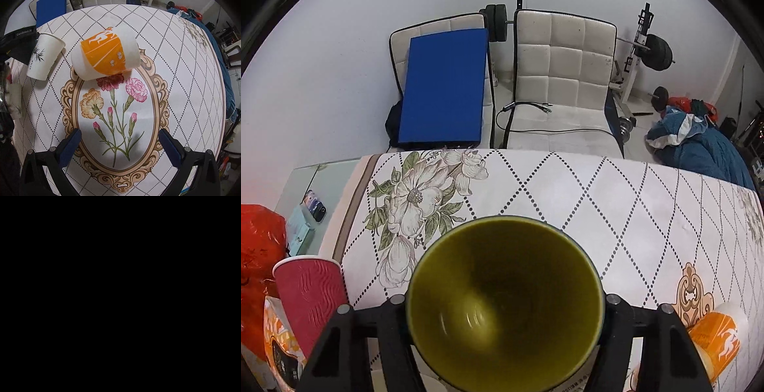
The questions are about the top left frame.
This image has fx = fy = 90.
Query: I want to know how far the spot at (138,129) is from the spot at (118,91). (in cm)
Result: Roughly 7.4 cm.
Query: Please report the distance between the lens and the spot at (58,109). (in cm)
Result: The spot at (58,109) sits about 14.5 cm away.
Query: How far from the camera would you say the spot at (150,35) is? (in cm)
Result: Roughly 15.8 cm.
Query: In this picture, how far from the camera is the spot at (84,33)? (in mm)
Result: The spot at (84,33) sits about 151 mm away.
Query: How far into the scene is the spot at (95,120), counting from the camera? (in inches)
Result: About 5.9 in from the camera.
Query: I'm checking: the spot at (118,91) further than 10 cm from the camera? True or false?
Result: true
